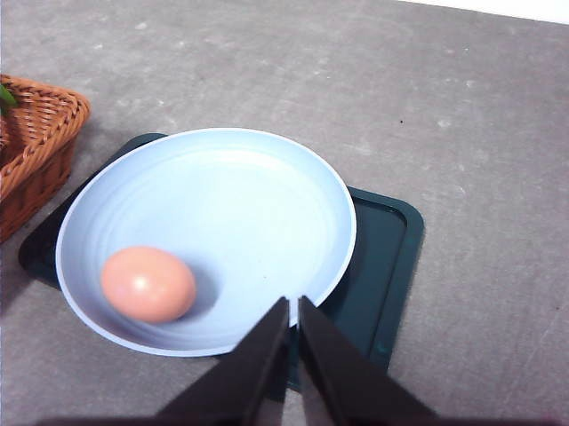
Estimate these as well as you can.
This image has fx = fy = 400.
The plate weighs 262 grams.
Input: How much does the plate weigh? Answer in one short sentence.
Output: The plate weighs 262 grams.
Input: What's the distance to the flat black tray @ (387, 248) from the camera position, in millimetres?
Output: 292 mm.
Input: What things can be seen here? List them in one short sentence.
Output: There is a light blue plate with an egg on it, a black tray, part of a brown basket, a grey surface and the dark gripper.
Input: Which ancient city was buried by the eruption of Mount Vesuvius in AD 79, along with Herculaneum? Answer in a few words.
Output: Pompeii
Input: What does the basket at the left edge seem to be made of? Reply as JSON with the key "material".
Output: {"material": "wicker"}
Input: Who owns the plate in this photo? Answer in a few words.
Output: Can't tell from the photo.
